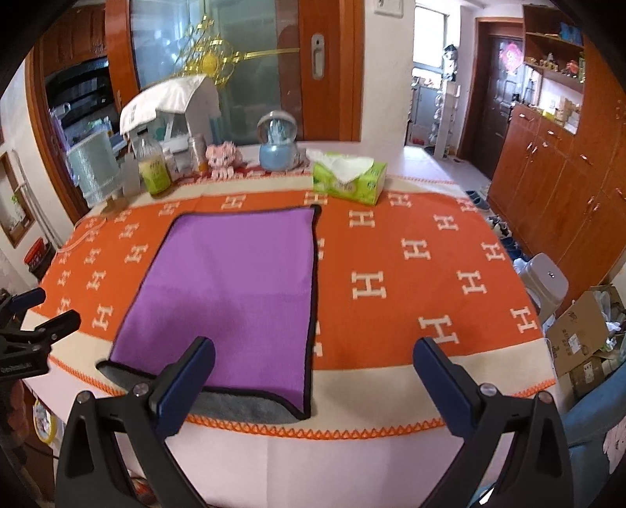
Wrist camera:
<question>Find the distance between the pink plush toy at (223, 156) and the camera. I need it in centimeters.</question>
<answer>53.4cm</answer>
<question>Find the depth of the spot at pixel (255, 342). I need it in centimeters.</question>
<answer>26.7cm</answer>
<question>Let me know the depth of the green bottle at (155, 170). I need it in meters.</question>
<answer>0.455m</answer>
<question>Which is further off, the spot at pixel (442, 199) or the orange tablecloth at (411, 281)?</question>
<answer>the spot at pixel (442, 199)</answer>
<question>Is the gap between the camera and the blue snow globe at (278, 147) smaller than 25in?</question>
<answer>yes</answer>
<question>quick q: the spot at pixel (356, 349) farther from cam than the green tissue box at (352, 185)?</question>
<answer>no</answer>
